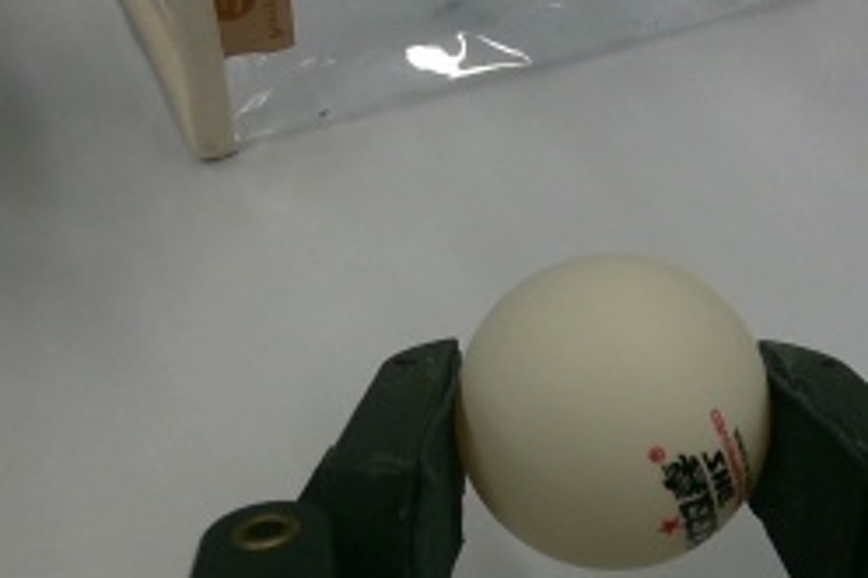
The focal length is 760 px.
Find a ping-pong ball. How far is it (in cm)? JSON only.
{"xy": [614, 418], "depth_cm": 7.1}
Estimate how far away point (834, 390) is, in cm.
8.5
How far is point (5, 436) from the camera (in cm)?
15.5
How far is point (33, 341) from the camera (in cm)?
16.7
